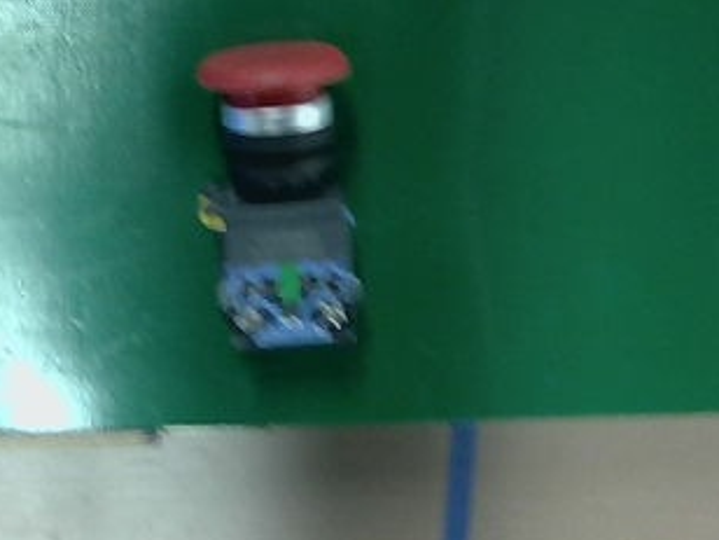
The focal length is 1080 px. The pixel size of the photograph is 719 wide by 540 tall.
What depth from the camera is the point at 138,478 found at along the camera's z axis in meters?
0.399

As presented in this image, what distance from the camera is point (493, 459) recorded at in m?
0.416

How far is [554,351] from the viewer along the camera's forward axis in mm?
327

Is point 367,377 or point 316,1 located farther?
point 367,377

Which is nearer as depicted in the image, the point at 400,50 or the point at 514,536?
the point at 400,50

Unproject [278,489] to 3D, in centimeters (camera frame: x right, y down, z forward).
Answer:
(-3.0, 8.1, 40.9)

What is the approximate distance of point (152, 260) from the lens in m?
0.304

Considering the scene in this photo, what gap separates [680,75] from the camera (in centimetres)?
30.9

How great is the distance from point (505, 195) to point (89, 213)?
117mm

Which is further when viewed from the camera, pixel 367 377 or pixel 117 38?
pixel 367 377

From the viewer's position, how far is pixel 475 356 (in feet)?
1.065

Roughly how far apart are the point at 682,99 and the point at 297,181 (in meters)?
0.109

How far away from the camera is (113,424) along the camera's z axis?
0.315 m

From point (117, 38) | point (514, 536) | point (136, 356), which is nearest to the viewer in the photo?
point (117, 38)

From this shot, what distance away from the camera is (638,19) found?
0.302m

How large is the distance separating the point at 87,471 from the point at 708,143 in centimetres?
23.9

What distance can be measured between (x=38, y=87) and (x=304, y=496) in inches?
7.68

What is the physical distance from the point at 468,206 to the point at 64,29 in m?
0.123

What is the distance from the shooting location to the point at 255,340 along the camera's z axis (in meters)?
0.307

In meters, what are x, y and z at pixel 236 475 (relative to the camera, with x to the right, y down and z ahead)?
(-0.046, 0.076, 0.405)

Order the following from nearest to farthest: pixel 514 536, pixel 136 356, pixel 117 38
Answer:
pixel 117 38 → pixel 136 356 → pixel 514 536

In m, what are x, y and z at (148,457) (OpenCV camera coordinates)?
(-0.078, 0.069, 0.398)

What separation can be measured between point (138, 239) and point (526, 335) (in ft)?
0.378
